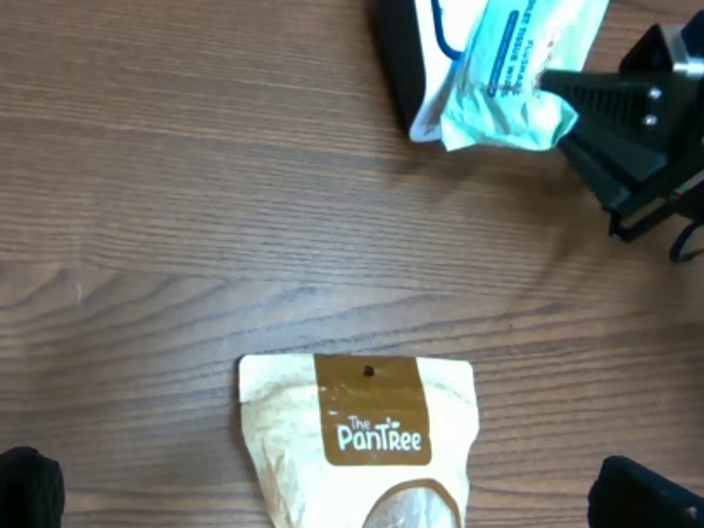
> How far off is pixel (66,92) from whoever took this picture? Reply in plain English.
From the lens, pixel (66,92) is about 13.2 inches away.
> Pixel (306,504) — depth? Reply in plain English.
Pixel (306,504) has a depth from the camera of 11.2 inches.
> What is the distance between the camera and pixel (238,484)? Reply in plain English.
The distance from the camera to pixel (238,484) is 12.4 inches.
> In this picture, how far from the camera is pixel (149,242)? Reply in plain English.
Seen from the camera, pixel (149,242) lies at a depth of 13.0 inches.
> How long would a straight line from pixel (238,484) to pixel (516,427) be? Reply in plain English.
The direct distance between pixel (238,484) and pixel (516,427) works out to 7.3 inches.
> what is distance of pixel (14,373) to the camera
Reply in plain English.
From the viewpoint of this photo, pixel (14,373) is 11.6 inches away.
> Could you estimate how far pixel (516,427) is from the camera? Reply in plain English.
In camera coordinates, pixel (516,427) has a depth of 14.7 inches.
